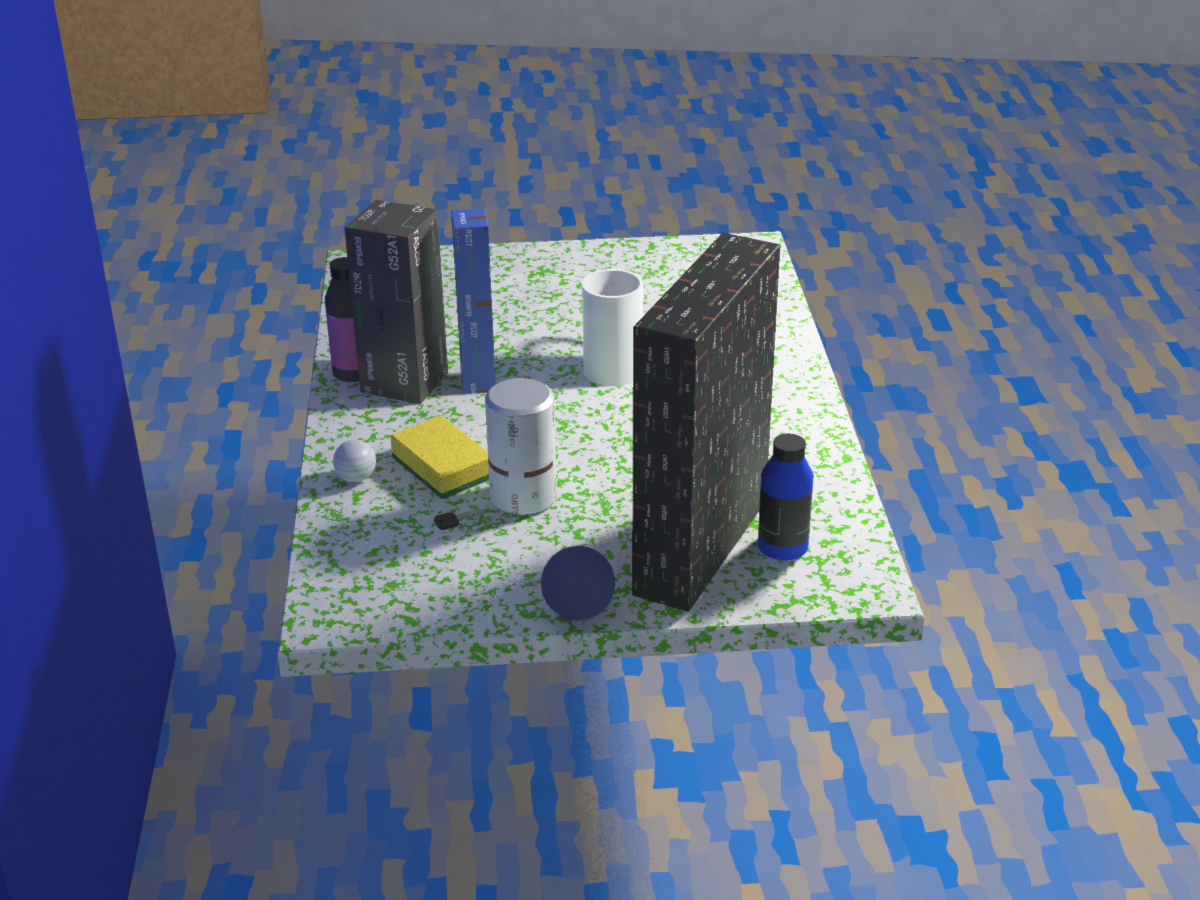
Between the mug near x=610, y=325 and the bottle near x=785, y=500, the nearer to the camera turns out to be the bottle.
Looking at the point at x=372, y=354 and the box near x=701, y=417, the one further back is the point at x=372, y=354.
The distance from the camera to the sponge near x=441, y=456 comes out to 171cm.
